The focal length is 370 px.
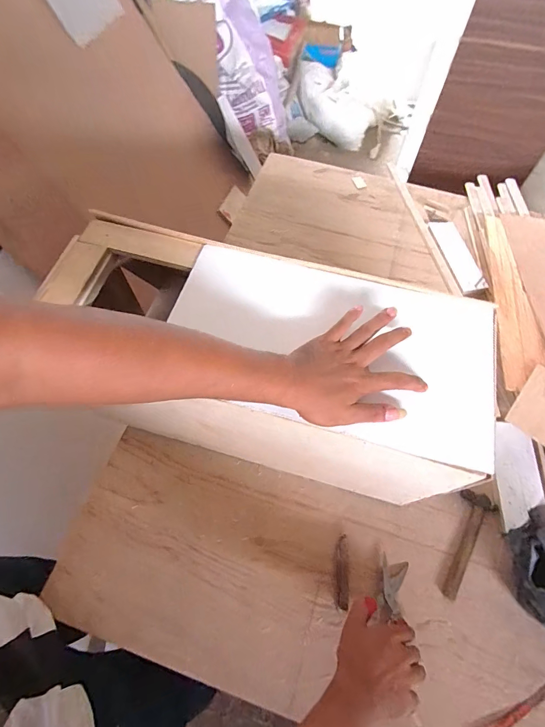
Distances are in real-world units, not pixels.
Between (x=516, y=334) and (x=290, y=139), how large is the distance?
1.947 meters

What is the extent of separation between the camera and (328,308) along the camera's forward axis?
1.632ft

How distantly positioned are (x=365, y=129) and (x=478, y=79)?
1.157m

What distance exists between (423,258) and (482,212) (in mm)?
235

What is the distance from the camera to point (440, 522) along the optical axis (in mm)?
655

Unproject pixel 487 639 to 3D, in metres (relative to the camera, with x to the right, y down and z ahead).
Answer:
(0.343, 0.439, 0.583)

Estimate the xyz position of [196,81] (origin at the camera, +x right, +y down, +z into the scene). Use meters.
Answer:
(-0.368, -1.363, 1.766)

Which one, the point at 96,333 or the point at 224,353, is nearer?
the point at 96,333

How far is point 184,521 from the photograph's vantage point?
645 mm

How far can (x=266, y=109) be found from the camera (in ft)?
6.673

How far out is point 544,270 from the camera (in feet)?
2.832

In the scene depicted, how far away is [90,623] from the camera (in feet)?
1.853

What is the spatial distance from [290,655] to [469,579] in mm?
321

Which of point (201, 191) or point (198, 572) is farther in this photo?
point (201, 191)

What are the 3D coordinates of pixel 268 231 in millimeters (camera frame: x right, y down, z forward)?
(-9, -350, 969)

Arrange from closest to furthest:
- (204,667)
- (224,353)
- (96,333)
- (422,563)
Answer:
(96,333)
(224,353)
(204,667)
(422,563)

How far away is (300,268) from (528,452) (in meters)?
0.539

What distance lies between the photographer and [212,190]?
187.7 centimetres

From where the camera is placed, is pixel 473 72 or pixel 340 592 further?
pixel 473 72

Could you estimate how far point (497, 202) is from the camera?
1004 mm

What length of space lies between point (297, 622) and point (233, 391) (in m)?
0.452

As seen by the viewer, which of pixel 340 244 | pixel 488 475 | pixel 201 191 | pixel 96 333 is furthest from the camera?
pixel 201 191

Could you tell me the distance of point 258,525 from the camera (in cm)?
64.9
